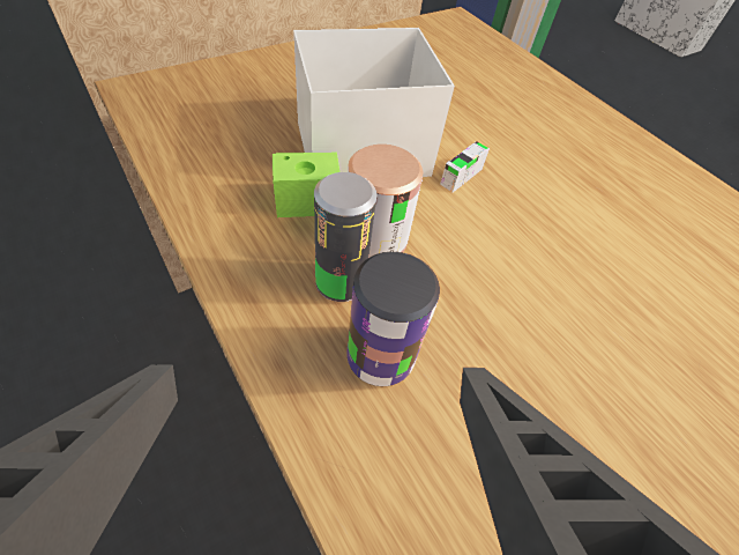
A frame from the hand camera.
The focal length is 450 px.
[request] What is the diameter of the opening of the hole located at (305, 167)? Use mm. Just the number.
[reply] 23
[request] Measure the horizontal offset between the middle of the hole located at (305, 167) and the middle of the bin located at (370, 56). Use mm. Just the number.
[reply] 136
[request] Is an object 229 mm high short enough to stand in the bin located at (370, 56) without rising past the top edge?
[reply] no
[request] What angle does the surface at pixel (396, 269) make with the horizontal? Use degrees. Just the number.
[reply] 0
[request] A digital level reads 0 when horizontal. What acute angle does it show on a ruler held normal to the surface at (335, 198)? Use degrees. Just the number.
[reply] 90
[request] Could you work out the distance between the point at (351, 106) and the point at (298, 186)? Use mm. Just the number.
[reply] 104
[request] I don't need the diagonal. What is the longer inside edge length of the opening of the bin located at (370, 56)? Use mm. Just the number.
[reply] 156
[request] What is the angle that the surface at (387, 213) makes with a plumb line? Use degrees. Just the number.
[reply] 0
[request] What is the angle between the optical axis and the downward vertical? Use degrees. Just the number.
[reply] 37
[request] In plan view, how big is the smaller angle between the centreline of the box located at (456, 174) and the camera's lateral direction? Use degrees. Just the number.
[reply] 48
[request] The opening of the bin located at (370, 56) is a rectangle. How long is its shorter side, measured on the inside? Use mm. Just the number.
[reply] 133
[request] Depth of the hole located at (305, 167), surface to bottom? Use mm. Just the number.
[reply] 9
